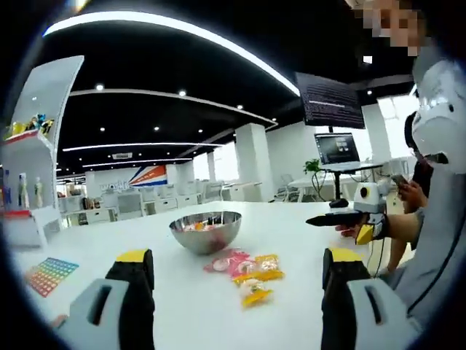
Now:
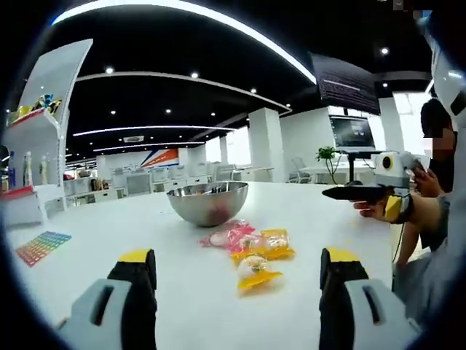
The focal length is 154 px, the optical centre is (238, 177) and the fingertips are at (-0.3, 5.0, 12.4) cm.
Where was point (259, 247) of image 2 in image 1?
[254, 272]
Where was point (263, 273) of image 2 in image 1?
[259, 291]
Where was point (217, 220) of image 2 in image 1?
[216, 249]
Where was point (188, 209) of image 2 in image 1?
[191, 241]
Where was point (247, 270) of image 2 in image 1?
[246, 291]
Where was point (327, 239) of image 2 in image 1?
[313, 259]
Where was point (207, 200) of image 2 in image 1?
[207, 233]
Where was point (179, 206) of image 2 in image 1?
[183, 239]
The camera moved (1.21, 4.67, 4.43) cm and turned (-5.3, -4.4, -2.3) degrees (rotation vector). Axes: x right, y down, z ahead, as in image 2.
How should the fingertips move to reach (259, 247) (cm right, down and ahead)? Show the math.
In image 1: (254, 272)
Lens distortion: too large to triangulate
Estimated depth ~ 21.2 cm
Right of the camera ~ 3.1 cm
Down from the camera ~ 10.4 cm
From the fingertips = (right, down, depth) - fingertips = (3.1, 10.4, 21.2) - (-0.3, 5.0, 12.4) = (3.4, 5.4, 8.8) cm
Between the fingers? no
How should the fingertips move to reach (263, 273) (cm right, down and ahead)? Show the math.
In image 1: (259, 291)
Lens distortion: too large to triangulate
Estimated depth ~ 14.9 cm
Right of the camera ~ 2.8 cm
Down from the camera ~ 10.8 cm
From the fingertips = (right, down, depth) - fingertips = (2.8, 10.8, 14.9) - (-0.3, 5.0, 12.4) = (3.1, 5.8, 2.5) cm
Between the fingers? no
